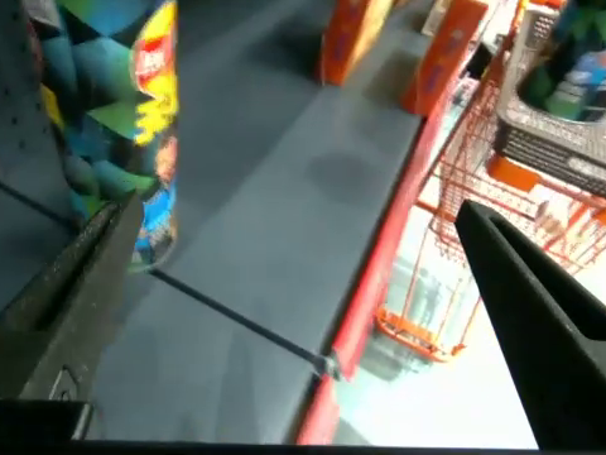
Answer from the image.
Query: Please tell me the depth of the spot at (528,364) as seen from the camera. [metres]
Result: 0.096 m
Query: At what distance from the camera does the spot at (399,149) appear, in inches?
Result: 18.5 in
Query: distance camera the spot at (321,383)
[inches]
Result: 10.6 in
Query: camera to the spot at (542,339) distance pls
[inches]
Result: 3.6 in
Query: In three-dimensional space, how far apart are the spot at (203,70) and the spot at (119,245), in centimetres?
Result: 42.0 cm
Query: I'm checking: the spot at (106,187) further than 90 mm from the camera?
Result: Yes
